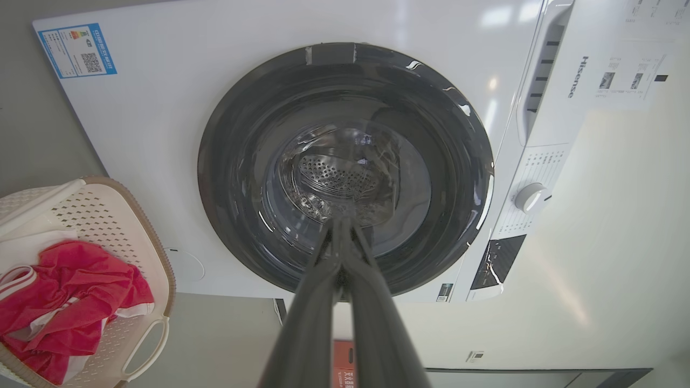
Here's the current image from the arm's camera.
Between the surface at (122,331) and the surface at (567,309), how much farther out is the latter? about 18.7 inches
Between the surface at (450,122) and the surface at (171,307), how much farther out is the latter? about 3.3 inches
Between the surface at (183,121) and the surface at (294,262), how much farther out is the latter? about 4.7 inches
